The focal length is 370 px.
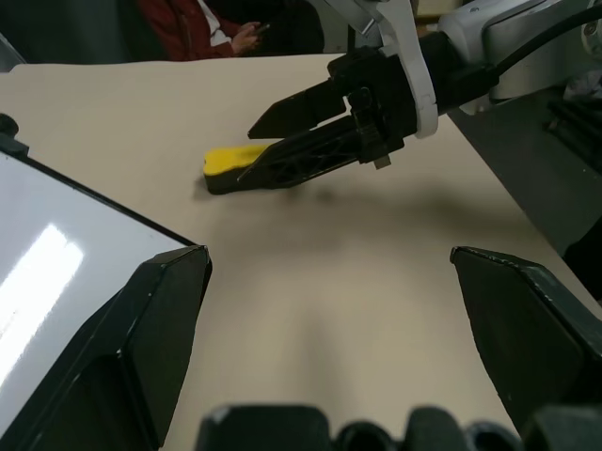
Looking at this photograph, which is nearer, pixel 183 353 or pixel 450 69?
pixel 183 353

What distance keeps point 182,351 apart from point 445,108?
0.650 feet

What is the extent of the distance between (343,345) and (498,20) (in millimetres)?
191

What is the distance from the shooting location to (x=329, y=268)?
21.7 centimetres

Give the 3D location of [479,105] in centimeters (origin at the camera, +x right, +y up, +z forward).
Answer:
(10.7, 7.3, 22.1)

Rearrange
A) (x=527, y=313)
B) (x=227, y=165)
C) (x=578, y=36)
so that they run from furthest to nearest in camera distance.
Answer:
(x=227, y=165) > (x=578, y=36) > (x=527, y=313)

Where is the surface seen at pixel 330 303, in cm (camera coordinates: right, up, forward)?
(1.6, -4.0, 19.8)

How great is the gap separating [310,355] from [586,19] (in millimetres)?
214

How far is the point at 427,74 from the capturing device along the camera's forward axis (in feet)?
0.62

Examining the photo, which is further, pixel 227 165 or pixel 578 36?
pixel 227 165

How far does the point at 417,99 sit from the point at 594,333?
6.14 inches

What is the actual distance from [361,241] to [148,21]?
0.94 m

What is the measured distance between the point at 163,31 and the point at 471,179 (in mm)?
920

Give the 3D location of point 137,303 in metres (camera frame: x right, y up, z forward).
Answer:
(-0.029, -0.013, 0.065)

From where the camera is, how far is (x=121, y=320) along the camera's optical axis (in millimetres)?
62

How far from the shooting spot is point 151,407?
0.07 metres

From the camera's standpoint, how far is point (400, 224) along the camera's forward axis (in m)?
0.24

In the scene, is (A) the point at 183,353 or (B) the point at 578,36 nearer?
(A) the point at 183,353

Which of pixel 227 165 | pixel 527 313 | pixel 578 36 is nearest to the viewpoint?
pixel 527 313

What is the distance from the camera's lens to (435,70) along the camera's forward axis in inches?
8.16

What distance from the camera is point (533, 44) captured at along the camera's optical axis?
18.8cm

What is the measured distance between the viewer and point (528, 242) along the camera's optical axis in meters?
0.23

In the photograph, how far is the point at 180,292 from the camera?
8.0 cm
